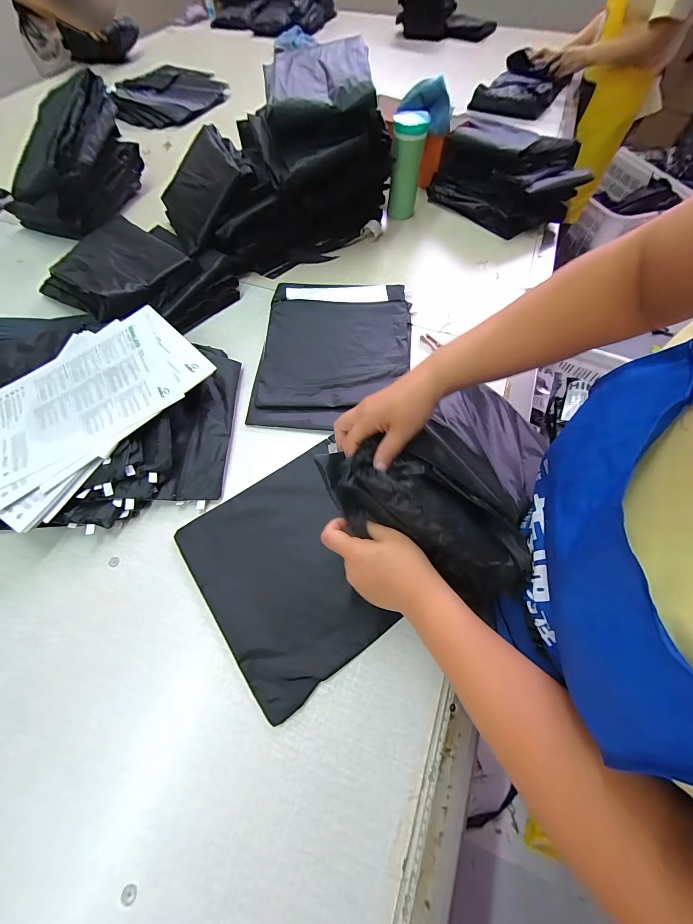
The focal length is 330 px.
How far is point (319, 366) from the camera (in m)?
0.621
